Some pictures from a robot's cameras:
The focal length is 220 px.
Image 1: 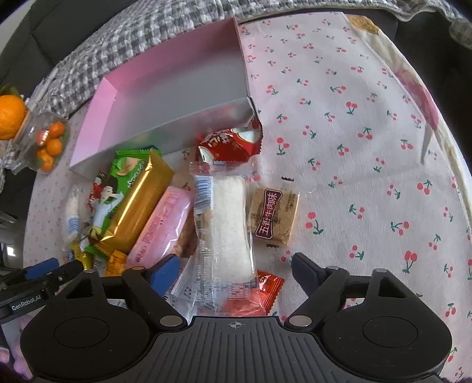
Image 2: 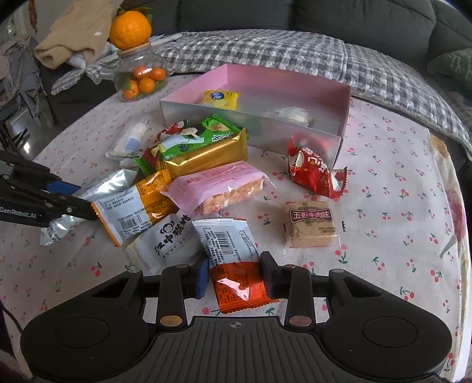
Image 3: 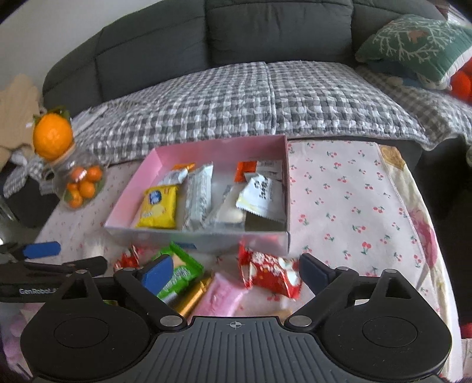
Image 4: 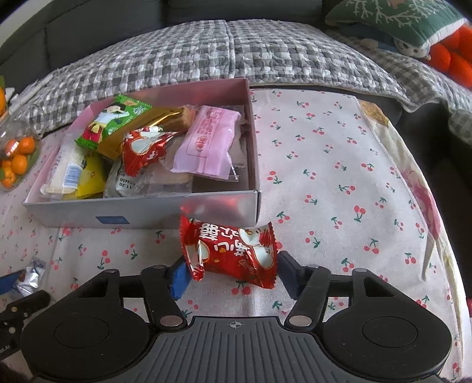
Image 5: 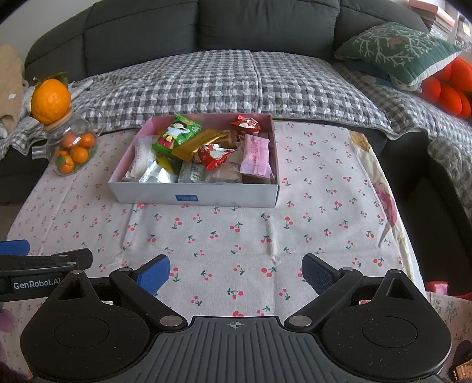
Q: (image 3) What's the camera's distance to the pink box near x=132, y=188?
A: Approximately 13.3 in.
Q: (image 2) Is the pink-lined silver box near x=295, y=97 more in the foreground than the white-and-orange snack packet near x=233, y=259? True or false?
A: False.
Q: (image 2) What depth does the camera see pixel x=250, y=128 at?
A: Approximately 9.7 in.
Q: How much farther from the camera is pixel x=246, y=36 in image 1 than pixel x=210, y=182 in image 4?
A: 4.5 in.
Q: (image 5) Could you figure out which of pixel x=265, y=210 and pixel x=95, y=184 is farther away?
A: Pixel x=95, y=184.
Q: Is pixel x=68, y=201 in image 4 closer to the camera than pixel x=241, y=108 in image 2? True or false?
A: True.
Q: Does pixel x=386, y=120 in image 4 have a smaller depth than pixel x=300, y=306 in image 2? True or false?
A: False.
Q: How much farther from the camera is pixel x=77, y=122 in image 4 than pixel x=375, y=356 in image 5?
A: 8.2 in.
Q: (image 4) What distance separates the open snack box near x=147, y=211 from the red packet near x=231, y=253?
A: Approximately 2.9 in.
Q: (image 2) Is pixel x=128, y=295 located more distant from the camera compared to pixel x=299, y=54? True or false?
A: False.
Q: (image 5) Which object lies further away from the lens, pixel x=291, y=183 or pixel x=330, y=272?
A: Pixel x=291, y=183.
